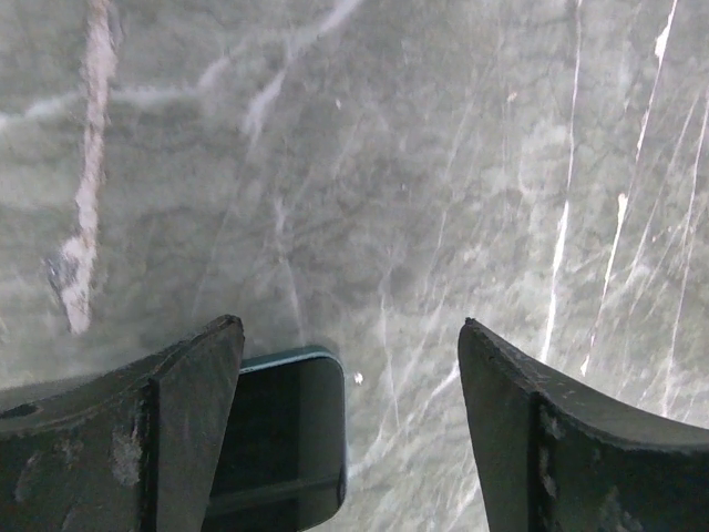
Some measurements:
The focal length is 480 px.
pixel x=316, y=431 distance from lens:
17.2 centimetres
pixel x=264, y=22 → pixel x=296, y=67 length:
1.5 centimetres
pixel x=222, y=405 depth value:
13.0 centimetres
